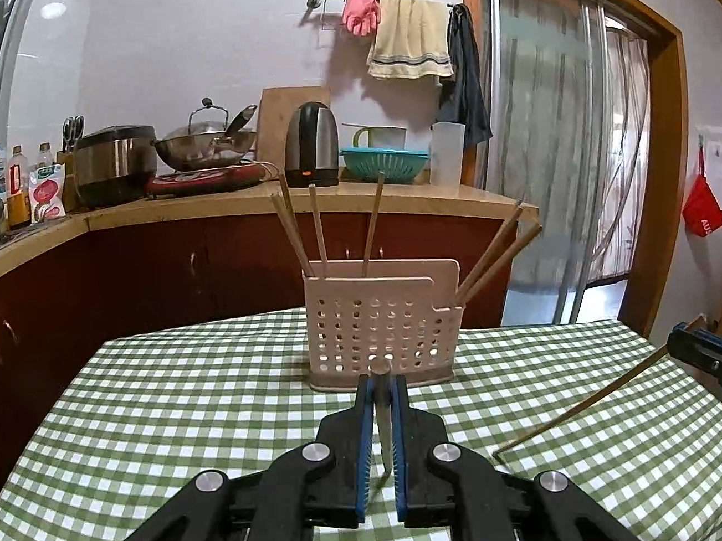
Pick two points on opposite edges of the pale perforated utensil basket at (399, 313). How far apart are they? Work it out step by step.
Actual size: about 18.0 cm
Opposite edges: (307, 327), (461, 319)
Size in the image = sqrt((461 - 307)^2 + (327 - 319)^2) = 154 px
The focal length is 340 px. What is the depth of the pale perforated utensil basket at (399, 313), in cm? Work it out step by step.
Distance from the camera = focal length * actual size / size in the image = 340 * 18.0 / 154 = 39.7 cm
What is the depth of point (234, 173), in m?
0.776
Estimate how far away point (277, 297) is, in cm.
77.2
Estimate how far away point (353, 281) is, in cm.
34.8
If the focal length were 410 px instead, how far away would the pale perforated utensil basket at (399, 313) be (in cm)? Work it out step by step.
Distance from the camera = focal length * actual size / size in the image = 410 * 18.0 / 154 = 47.9 cm
